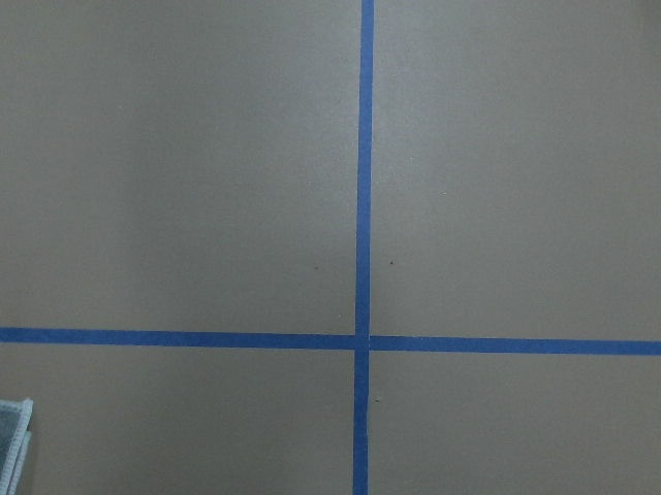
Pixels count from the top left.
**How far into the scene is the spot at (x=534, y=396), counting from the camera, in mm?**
~332 mm.

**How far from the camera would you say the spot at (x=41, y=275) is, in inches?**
~13.0 in.

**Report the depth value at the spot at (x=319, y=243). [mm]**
~346 mm.

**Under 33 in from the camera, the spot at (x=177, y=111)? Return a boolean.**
True

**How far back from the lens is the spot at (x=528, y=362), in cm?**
~33.7 cm.

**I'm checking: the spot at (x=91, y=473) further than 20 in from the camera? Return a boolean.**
False

